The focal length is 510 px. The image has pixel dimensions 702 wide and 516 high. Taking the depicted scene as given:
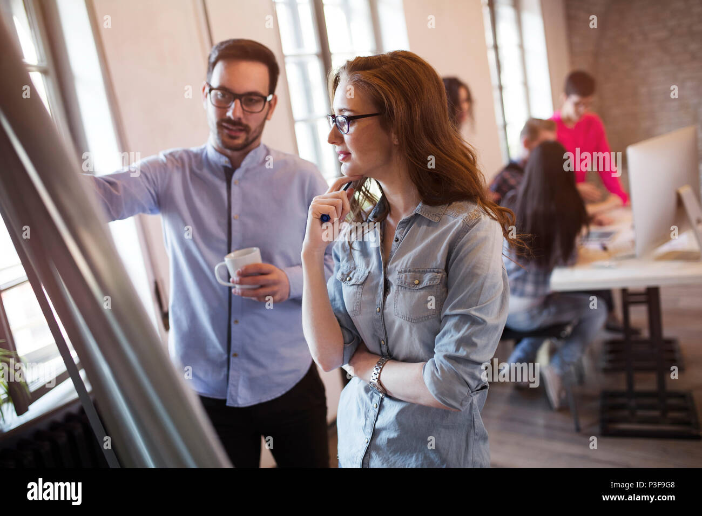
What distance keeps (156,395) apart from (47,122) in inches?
12.8

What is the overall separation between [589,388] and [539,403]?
283 millimetres

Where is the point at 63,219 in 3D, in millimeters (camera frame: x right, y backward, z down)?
(-304, -540, -41)

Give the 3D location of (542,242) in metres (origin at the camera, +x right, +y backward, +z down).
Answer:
(0.82, -2.18, -0.07)

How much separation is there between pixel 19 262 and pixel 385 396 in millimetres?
917

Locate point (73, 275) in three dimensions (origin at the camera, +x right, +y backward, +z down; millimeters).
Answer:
(-306, -563, 19)

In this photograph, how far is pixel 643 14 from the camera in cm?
240

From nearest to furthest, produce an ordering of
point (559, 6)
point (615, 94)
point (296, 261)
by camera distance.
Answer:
point (296, 261) → point (559, 6) → point (615, 94)

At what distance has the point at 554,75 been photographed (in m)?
2.17

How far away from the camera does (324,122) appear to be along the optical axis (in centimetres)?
153

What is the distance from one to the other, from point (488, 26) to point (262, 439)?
1341mm

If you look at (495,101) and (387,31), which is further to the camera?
(495,101)

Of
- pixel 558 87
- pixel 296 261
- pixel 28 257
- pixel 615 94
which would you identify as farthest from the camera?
pixel 615 94

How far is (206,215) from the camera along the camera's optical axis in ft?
3.77

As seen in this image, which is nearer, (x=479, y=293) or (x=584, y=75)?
(x=479, y=293)

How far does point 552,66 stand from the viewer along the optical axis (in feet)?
6.60

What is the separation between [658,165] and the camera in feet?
6.12

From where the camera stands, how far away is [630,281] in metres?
1.95

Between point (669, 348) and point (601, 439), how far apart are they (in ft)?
3.19

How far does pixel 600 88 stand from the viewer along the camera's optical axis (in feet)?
8.81

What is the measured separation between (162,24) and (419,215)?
89cm

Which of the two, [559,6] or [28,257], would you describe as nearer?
[28,257]

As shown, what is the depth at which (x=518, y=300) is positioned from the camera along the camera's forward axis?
222 centimetres
